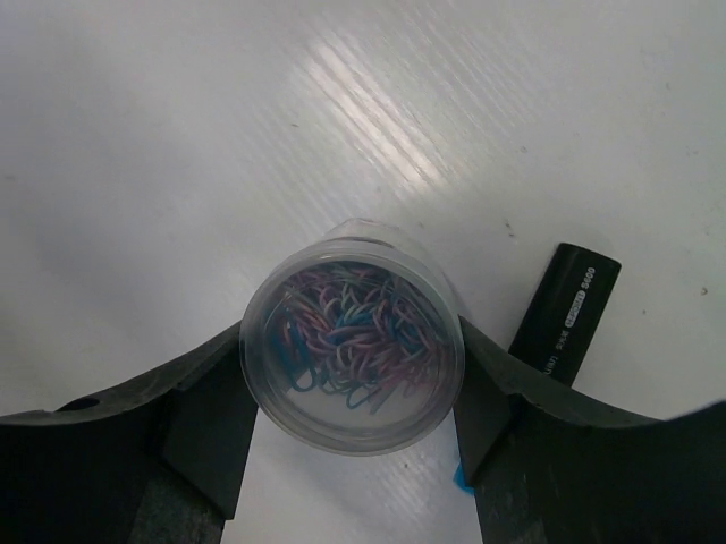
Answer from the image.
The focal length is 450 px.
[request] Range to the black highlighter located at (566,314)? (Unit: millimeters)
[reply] Approx. 161 mm
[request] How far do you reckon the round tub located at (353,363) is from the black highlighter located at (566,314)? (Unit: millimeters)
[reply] Approx. 81 mm
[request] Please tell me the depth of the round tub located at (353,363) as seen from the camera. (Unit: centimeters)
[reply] Approx. 13.9 cm
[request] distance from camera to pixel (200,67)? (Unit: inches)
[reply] Approx. 7.0 in
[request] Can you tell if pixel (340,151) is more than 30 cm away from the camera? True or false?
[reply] False
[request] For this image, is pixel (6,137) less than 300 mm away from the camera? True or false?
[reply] True
